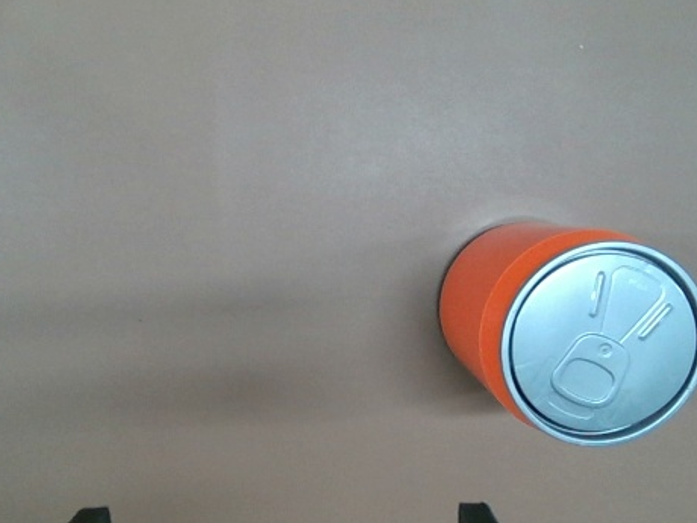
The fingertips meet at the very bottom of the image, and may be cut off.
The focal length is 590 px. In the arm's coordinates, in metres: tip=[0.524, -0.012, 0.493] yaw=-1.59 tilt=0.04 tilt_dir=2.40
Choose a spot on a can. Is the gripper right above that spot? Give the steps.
Can: pixel (579, 331)
Spot straight below the gripper: (321, 289)
Error right in the image ~ 0.206 m
Error up in the image ~ -0.011 m
Image right, in the arm's axes = (cos(yaw), sin(yaw)) = (cos(-1.59), sin(-1.59)) = (-0.019, -1.000)
Image up, in the arm's axes = (-sin(yaw), cos(yaw)) = (1.000, -0.019)
Move = error right * image right + error up * image up = 0.206 * (-0.019, -1.000) + (-0.011) * (1.000, -0.019) = (-0.015, -0.206) m
Target = tip + move = (0.524, -0.012) + (-0.015, -0.206) = (0.509, -0.218) m
Length of the move = sqrt((-0.015)**2 + (-0.206)**2) = 0.207 m
Lined up (within 0.02 m)? 0.207 >= 0.02, so no
